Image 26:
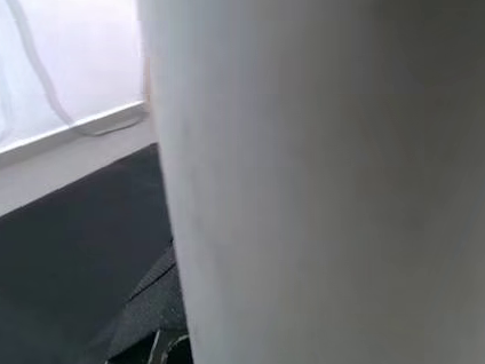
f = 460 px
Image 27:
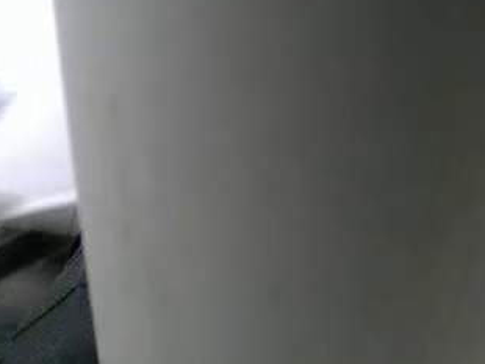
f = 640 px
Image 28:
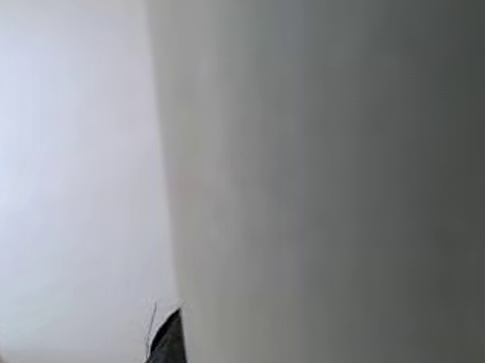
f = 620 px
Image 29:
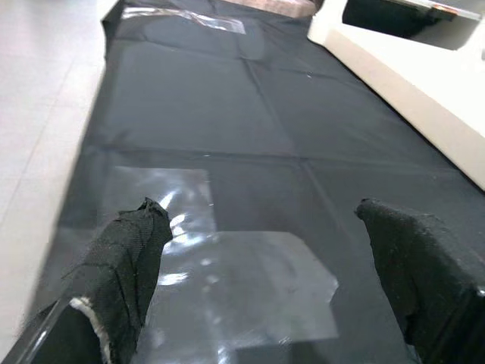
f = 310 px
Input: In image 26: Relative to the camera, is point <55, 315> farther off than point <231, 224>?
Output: yes
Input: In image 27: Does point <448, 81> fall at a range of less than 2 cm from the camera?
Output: no
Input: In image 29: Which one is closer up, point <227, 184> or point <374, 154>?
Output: point <227, 184>
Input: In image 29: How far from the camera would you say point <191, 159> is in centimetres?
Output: 21.4 cm
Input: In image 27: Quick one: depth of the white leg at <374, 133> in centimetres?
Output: 4.5 cm
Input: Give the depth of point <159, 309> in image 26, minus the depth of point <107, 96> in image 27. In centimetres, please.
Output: 2.1 cm
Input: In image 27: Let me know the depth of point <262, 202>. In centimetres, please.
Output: 4.8 cm
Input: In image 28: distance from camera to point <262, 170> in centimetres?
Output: 5.0 cm
